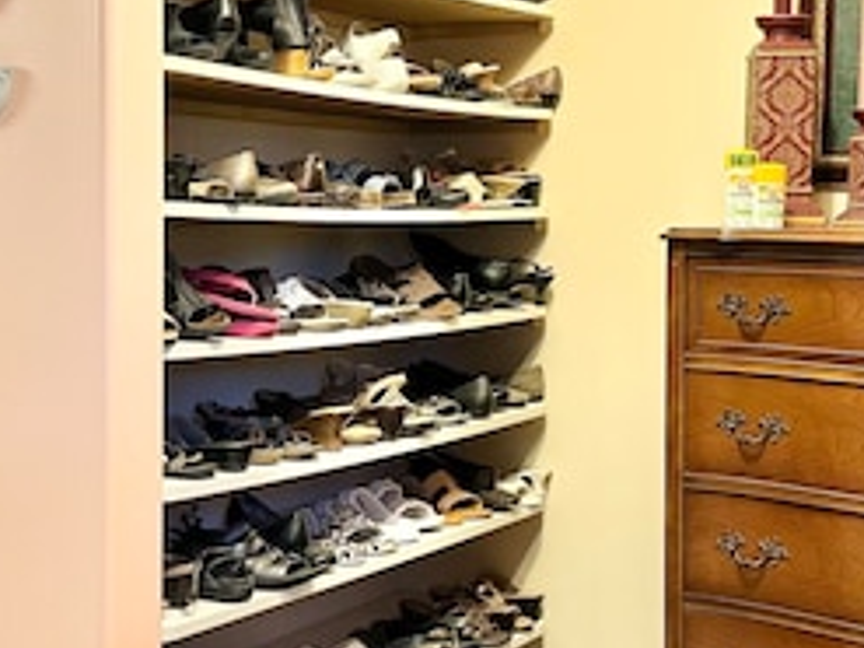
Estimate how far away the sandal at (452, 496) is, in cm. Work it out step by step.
Edges: (429, 470), (471, 520)
Actual span across the line of sight ~ 13.7 cm
Span in pixels = sqrt((471 - 429)**2 + (520 - 470)**2) = 65 px
Focal length ~ 1510 px
Depth = focal length * actual span / span in pixels = 1510 * 13.7 / 65 = 318.3 cm
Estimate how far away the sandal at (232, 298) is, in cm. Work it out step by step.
Edges: (200, 267), (268, 336)
Actual span across the line of sight ~ 16.3 cm
Span in pixels = sqrt((268 - 200)**2 + (336 - 267)**2) = 97 px
Depth = focal length * actual span / span in pixels = 1510 * 16.3 / 97 = 253.7 cm
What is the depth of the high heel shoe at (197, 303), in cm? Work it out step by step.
Edges: (182, 264), (182, 337)
Actual span across the line of sight ~ 11.7 cm
Span in pixels = 337 - 264 = 73 px
Depth = focal length * actual span / span in pixels = 1510 * 11.7 / 73 = 242.0 cm
